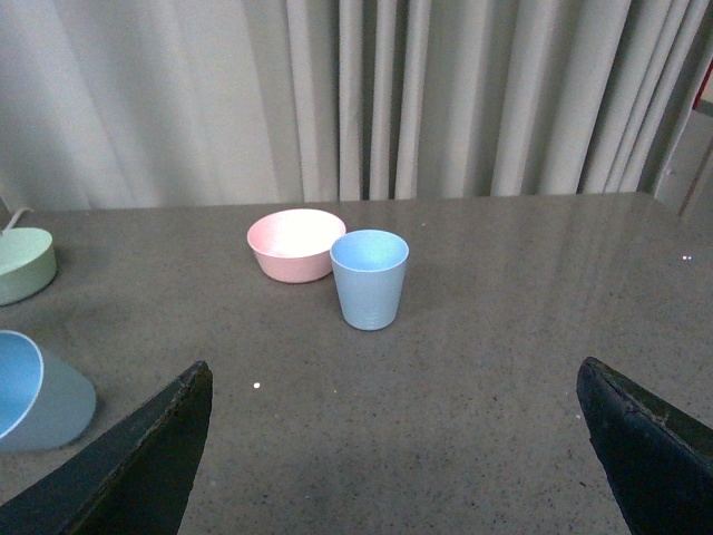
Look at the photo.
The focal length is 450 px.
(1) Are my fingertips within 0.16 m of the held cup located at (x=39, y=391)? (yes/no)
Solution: No
